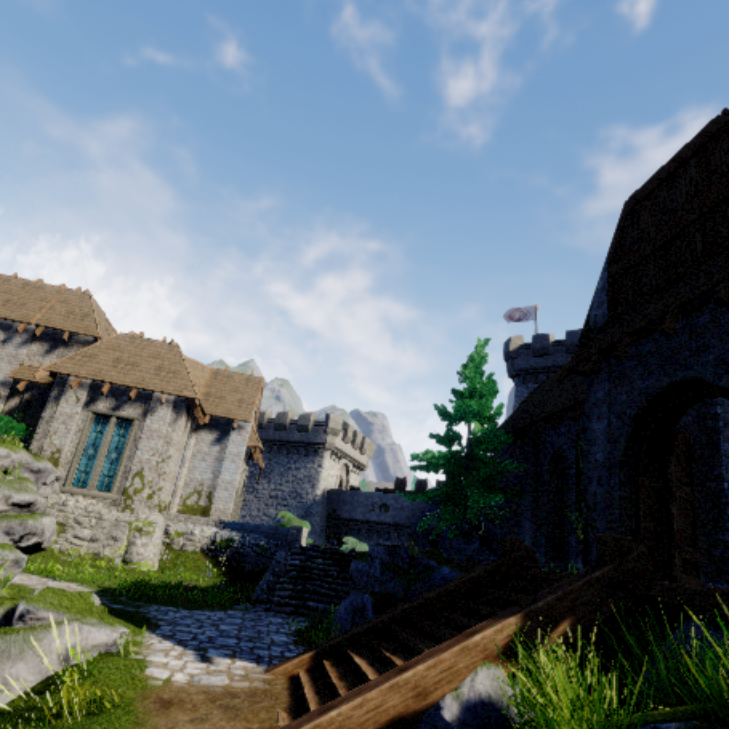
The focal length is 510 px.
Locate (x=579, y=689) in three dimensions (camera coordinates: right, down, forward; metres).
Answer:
(1.56, 2.37, 3.61)

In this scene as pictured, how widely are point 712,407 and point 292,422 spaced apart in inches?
1630

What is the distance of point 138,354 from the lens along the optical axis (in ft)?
87.0

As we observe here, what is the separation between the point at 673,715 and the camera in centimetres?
348

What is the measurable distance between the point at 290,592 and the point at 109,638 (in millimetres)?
8329

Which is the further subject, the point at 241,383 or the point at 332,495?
the point at 332,495

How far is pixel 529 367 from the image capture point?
4059 centimetres

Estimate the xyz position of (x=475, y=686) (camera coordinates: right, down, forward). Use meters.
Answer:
(1.07, 3.10, 4.82)

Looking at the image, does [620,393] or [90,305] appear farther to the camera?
[90,305]

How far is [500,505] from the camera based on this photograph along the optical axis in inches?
899

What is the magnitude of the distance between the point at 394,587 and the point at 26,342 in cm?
2598

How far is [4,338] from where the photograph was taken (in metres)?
27.6

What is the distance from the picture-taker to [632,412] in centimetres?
1037

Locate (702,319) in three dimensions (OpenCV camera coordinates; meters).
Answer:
(6.32, -0.81, 9.35)

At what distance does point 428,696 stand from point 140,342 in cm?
2553

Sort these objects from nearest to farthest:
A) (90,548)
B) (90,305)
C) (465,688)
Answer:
(465,688) → (90,548) → (90,305)

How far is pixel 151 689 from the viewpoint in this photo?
6.89 m

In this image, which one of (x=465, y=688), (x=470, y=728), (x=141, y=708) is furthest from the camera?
(x=141, y=708)

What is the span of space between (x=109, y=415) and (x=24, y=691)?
19058 millimetres

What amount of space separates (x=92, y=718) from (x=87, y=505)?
62.7ft

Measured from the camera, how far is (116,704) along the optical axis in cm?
644

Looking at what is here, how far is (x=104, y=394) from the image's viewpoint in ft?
79.9

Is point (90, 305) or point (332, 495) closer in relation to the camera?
point (90, 305)
